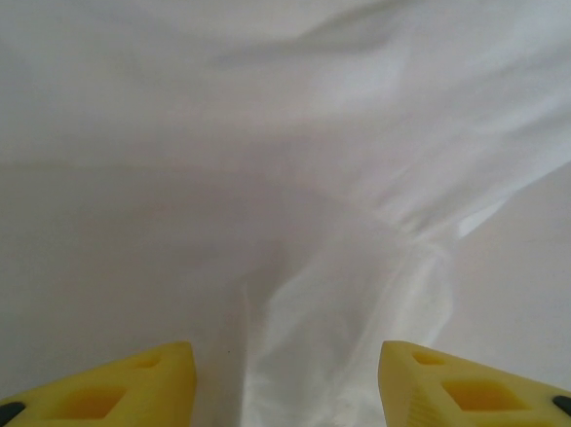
I want to know how far point x=342, y=239 is from point x=262, y=373. (in mm) A rough figure will do.
52 mm
Estimate depth: point x=302, y=314. (in mm) A rough figure will do.
130 mm
How far is point x=302, y=314 to point x=408, y=348? (in mm) A rough figure will do.
51 mm
What depth would a depth sensor at the camera report for point x=342, y=239? (in mm) A rough figure will do.
133 mm
